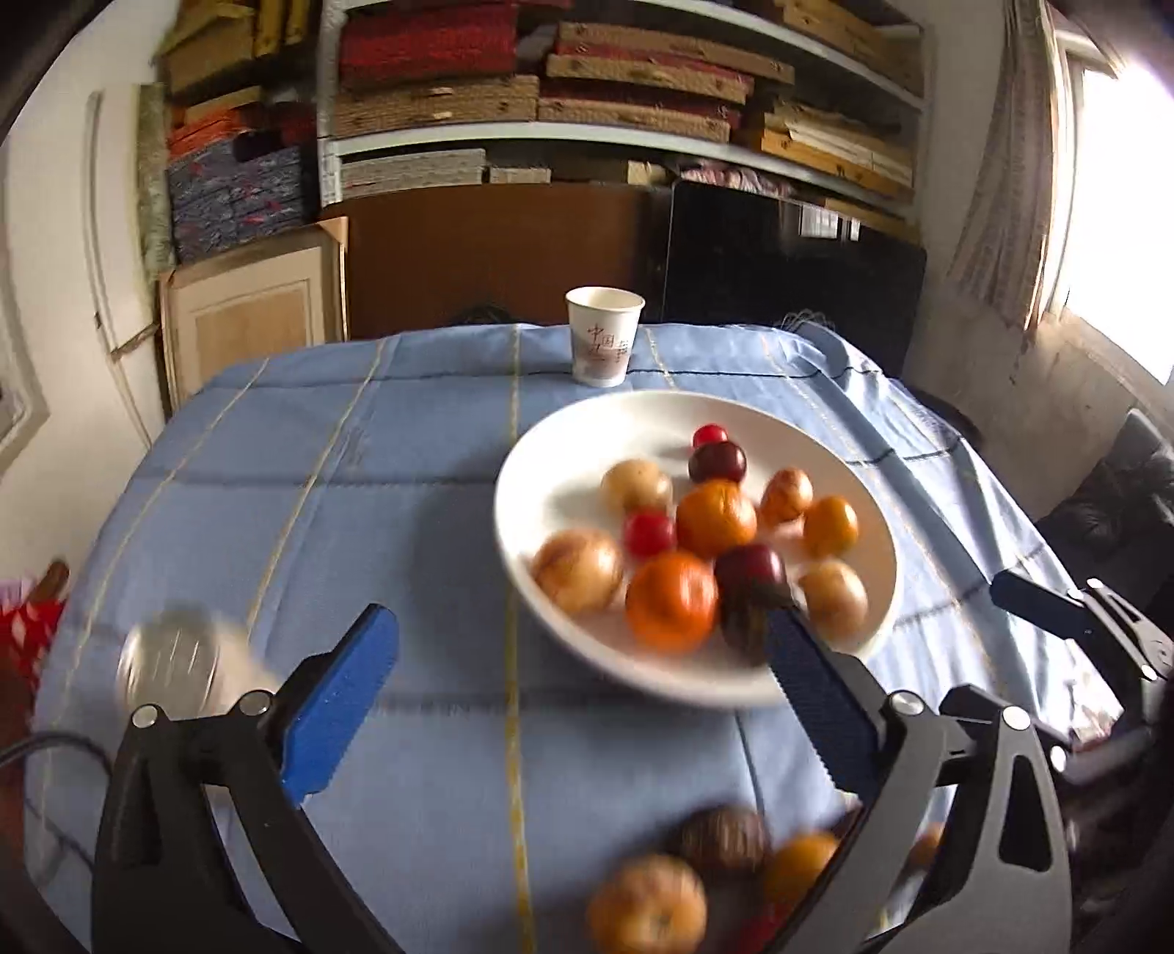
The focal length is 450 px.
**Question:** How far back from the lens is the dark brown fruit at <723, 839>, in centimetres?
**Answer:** The camera is 12.7 centimetres from the dark brown fruit at <723, 839>.

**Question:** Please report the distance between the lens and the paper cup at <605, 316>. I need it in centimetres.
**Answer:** Its depth is about 37.7 centimetres.

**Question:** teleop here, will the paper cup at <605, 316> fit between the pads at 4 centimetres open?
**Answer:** no

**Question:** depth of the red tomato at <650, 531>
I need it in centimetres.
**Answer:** Around 24.3 centimetres.

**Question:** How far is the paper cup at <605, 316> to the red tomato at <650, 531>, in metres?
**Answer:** It comes to 0.219 metres.

